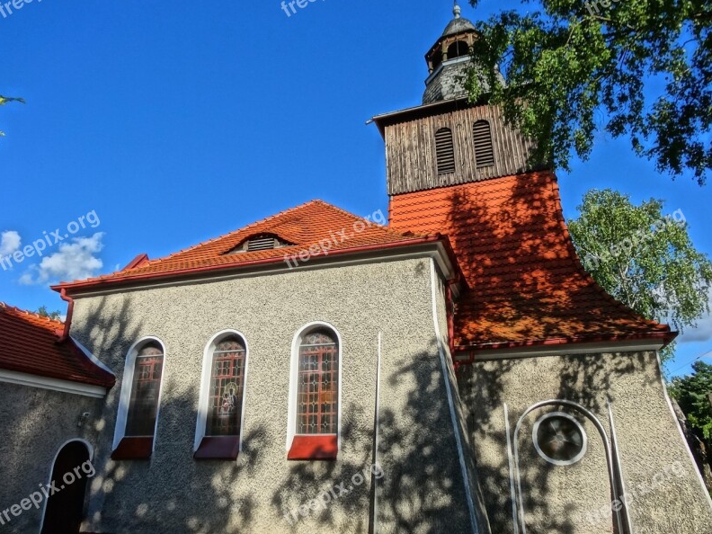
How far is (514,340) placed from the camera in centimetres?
792

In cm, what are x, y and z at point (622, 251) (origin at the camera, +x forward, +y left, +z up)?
(2098, -1171, 69)

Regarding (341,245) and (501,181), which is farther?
(501,181)

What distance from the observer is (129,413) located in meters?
8.50

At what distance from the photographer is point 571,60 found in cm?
702

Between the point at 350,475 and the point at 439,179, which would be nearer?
the point at 350,475

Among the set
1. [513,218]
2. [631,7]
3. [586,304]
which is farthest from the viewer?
[513,218]

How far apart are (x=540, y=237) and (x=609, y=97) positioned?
3086mm

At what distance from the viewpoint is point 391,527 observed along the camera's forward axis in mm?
6127

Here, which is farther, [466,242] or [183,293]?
[466,242]

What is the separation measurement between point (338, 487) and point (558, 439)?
359 cm

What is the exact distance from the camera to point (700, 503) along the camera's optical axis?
21.8 ft

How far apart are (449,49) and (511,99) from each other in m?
7.11

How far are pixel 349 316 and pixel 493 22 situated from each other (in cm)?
566

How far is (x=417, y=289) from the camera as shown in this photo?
7396 mm

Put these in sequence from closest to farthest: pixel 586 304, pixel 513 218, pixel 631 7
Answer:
pixel 631 7
pixel 586 304
pixel 513 218

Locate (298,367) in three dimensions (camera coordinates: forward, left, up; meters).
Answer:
(7.69, 0.92, -1.62)

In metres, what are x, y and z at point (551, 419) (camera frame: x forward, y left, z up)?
(7.70, -3.16, -2.46)

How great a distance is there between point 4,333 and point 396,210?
8.46 m

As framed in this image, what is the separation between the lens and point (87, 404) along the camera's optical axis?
8.32 metres

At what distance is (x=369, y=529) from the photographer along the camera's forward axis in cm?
631

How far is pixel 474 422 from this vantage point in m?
7.94

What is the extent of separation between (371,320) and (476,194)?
18.4ft
